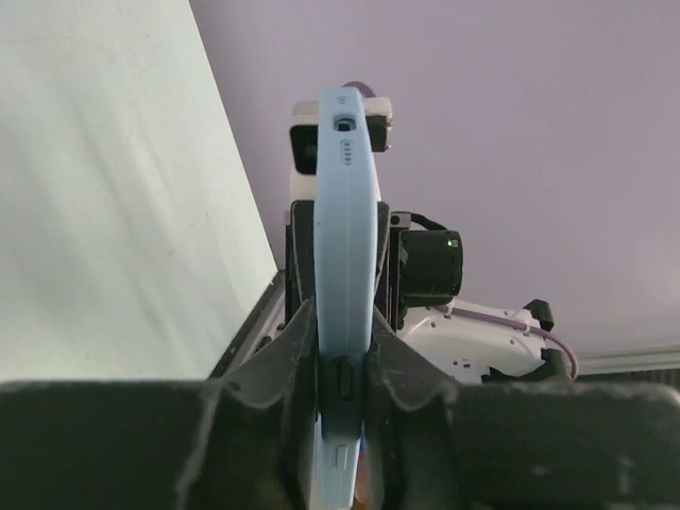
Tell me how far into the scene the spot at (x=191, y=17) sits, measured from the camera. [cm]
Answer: Its depth is about 61.6 cm.
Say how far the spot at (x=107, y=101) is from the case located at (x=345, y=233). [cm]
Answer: ~44.8 cm
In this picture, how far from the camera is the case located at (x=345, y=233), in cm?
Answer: 8.4 cm.
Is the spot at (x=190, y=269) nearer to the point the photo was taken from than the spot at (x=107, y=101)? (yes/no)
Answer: No
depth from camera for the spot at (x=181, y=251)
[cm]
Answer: Estimated at 51.3 cm.
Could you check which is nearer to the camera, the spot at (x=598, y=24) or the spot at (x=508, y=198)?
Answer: The spot at (x=598, y=24) is in front.
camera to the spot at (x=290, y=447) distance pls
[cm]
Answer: Maybe 6.5 cm.
